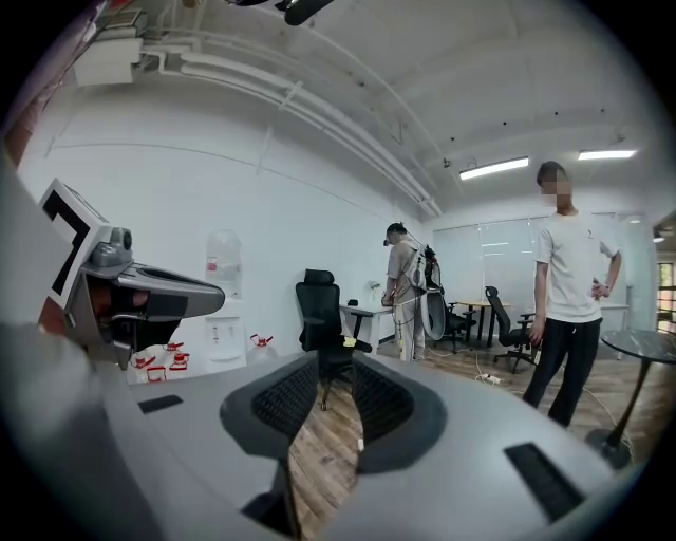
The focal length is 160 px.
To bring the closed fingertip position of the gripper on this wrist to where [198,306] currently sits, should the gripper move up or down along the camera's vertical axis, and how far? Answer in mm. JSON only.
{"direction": "up", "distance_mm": 25}

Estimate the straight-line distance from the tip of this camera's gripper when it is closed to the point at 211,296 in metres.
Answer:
0.12

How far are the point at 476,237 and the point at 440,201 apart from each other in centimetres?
123.8

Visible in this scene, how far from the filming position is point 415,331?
1.46m

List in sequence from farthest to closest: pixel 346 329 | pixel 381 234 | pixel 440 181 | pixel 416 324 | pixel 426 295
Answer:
1. pixel 440 181
2. pixel 381 234
3. pixel 346 329
4. pixel 416 324
5. pixel 426 295

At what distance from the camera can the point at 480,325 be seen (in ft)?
7.65

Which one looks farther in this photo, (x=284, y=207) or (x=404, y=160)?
(x=404, y=160)

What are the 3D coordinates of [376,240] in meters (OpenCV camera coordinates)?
(0.605, -0.555, 2.426)

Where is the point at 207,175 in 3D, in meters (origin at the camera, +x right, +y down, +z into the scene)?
(-1.112, -0.854, 1.004)

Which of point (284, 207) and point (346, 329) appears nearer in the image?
point (284, 207)

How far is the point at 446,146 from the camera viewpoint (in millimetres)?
2208

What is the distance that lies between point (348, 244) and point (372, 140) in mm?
1344

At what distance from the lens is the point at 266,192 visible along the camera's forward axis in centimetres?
136.1

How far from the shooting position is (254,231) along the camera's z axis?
1.30 meters

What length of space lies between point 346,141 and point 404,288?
5.954ft

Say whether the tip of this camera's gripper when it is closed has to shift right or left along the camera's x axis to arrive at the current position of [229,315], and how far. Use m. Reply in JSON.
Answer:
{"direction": "left", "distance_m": 0.728}

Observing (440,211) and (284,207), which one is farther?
(440,211)

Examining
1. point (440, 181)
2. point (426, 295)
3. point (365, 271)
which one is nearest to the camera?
point (426, 295)

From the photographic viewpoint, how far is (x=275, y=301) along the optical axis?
4.673 feet

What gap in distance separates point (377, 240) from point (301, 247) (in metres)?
1.34

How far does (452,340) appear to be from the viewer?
2.15 metres

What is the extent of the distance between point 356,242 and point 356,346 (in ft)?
4.38

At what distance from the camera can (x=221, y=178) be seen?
1.08 m

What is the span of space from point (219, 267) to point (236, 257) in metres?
0.15

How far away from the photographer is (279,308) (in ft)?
4.76

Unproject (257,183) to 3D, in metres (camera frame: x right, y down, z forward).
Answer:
(-0.765, -0.878, 1.297)

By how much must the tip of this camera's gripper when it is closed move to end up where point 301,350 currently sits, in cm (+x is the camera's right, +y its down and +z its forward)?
(-37.8, 73.6, 147.8)
